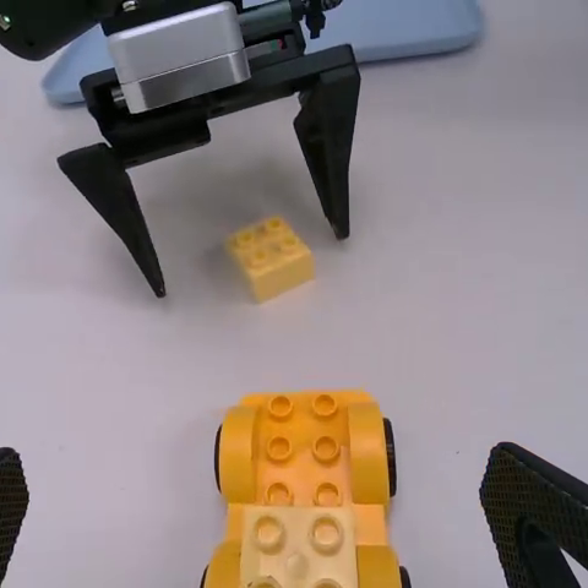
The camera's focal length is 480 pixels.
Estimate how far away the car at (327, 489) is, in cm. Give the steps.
Actual span ≈ 5.8 cm
Opposite edges: (218, 489), (395, 489)
Span in the image = 395 - 218 = 177 px
Distance from the camera = focal length × actual span / span in the image = 480 × 5.8 / 177 = 15.7 cm
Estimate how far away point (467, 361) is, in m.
0.201
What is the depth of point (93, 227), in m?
0.306
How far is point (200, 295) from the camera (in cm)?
25.1
